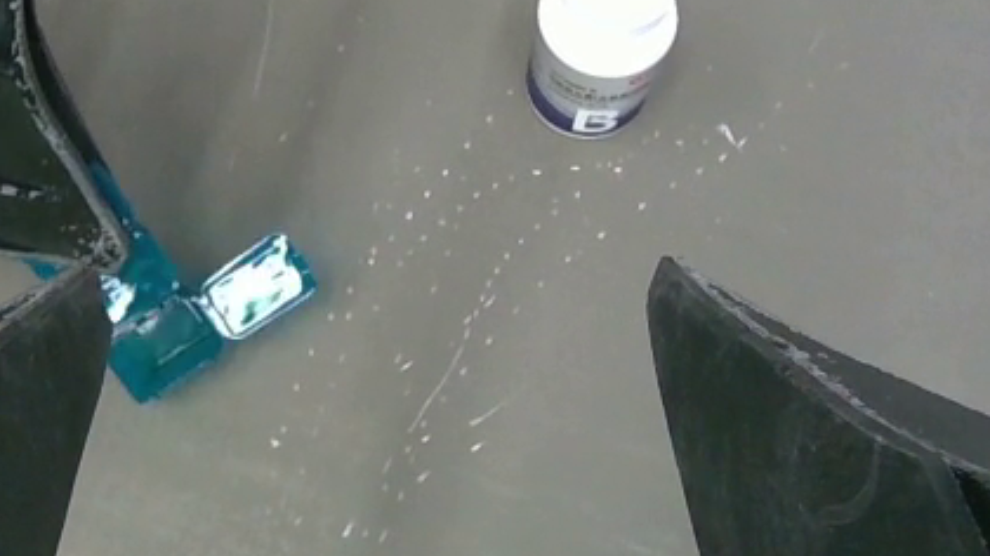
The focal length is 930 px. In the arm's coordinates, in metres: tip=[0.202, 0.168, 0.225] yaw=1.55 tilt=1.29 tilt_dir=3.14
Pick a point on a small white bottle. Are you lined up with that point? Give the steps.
Small white bottle: pixel (609, 20)
Where the gripper would land if lowered straight down: (421, 447)
Error right in the image ≈ 0.068 m
Error up in the image ≈ 0.130 m
Image right, in the arm's axes = (cos(yaw), sin(yaw)) = (cos(1.55), sin(1.55)) = (0.021, 1.000)
Image up, in the arm's axes = (-sin(yaw), cos(yaw)) = (-1.000, 0.021)
Move = error right × image right + error up × image up = 0.068 × (0.021, 1.000) + 0.130 × (-1.000, 0.021) = (-0.129, 0.071) m
Goal = tip + move = (0.202, 0.168) + (-0.129, 0.071) = (0.073, 0.239) m
Length of the move = √((-0.129)² + 0.071²) = 0.147 m
Lined up (within 0.02 m)? 0.147 ≥ 0.02, so no
